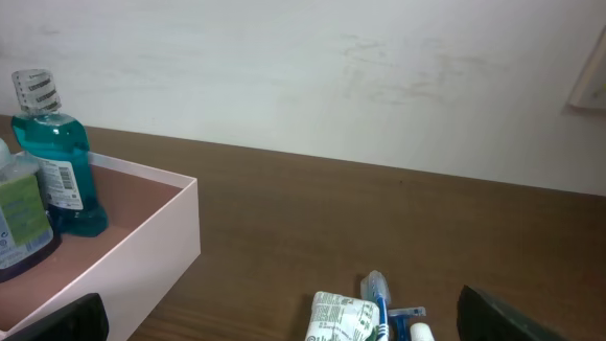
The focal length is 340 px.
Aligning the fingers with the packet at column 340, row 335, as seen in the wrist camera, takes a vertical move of 5.2 inches down.
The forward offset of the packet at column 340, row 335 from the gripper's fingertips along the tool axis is 4.3 inches.
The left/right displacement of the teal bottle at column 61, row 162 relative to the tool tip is 7.9 inches left.
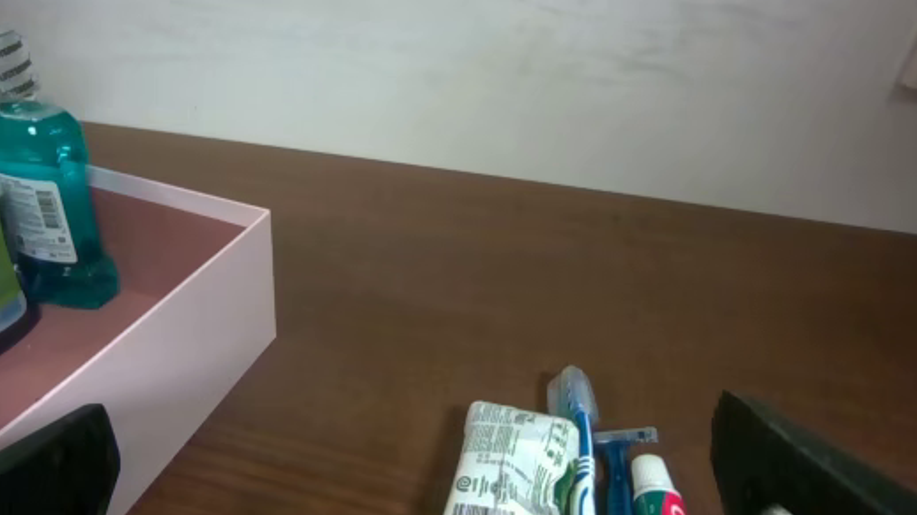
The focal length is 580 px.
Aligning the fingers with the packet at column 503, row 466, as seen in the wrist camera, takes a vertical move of 5.1 inches down.
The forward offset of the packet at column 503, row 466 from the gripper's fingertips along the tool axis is 4.5 inches.
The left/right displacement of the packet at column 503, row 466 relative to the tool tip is 1.9 inches right.
